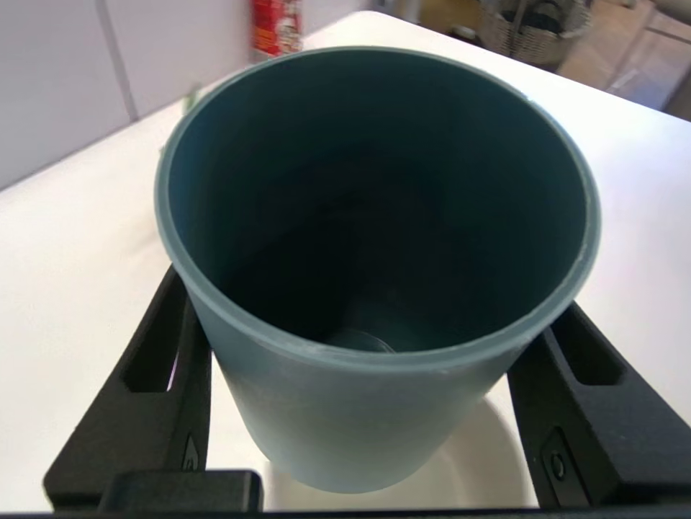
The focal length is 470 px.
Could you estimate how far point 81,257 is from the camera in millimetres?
377

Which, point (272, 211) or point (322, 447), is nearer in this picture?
point (322, 447)

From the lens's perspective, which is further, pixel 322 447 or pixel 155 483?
pixel 322 447

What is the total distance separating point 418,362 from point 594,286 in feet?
1.217

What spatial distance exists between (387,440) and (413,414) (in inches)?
0.59

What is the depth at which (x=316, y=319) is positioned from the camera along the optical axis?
0.587 ft

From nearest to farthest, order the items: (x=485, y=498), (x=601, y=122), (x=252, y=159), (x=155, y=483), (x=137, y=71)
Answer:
(x=155, y=483) → (x=252, y=159) → (x=485, y=498) → (x=137, y=71) → (x=601, y=122)

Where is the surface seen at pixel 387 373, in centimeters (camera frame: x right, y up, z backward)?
(0.5, -1.5, -6.2)

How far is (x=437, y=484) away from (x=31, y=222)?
0.394 metres

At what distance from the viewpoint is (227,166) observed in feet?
0.351

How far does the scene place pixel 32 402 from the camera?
0.962ft

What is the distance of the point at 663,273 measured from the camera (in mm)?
397

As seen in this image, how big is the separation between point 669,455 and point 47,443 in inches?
12.78

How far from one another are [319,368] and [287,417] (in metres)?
0.027

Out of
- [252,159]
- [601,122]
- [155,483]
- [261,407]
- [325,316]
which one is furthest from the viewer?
[601,122]

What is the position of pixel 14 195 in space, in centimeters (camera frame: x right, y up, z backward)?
(-30.6, 5.9, -40.2)

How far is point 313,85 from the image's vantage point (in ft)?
0.363

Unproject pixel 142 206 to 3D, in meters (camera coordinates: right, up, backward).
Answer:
(-0.191, 0.050, -0.420)

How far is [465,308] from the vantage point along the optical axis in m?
0.137

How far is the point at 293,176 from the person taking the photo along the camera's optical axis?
0.127 meters

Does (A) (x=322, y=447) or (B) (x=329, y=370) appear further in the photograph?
(A) (x=322, y=447)

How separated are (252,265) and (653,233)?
412mm

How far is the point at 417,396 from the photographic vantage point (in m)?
0.071
